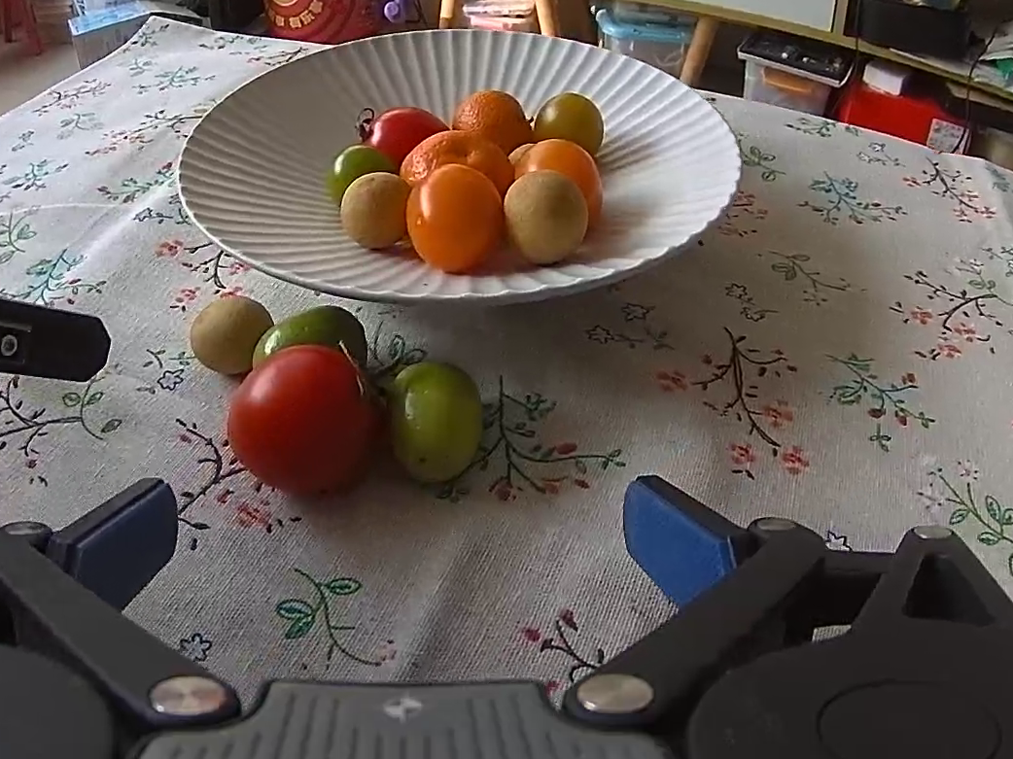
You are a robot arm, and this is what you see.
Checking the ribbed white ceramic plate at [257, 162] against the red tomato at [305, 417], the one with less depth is the red tomato.
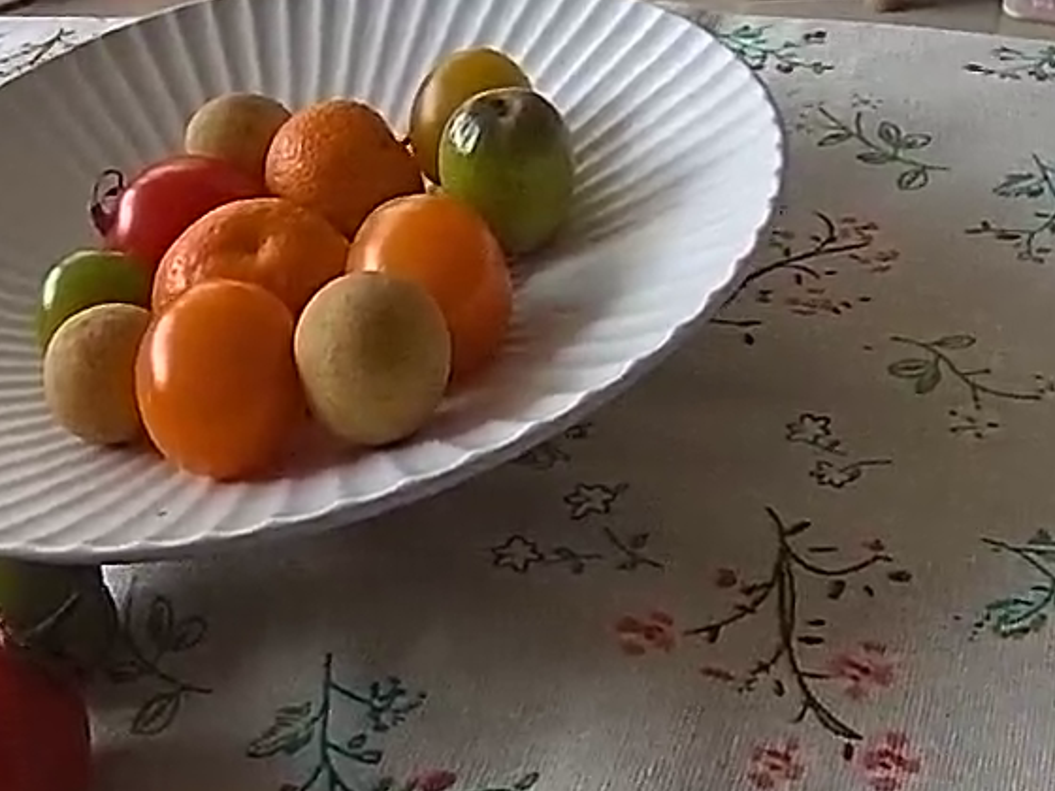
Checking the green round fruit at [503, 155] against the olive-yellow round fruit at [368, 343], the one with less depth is the olive-yellow round fruit.
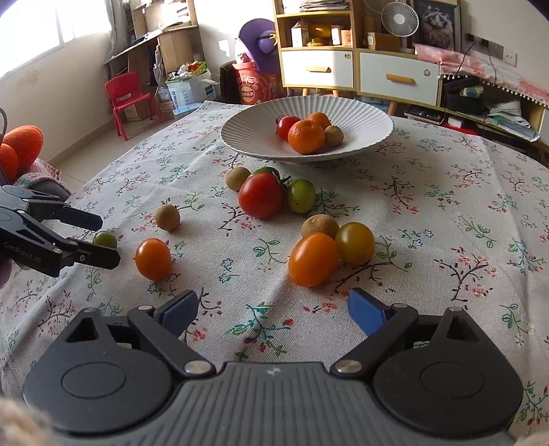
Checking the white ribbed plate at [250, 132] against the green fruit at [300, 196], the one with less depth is the green fruit.
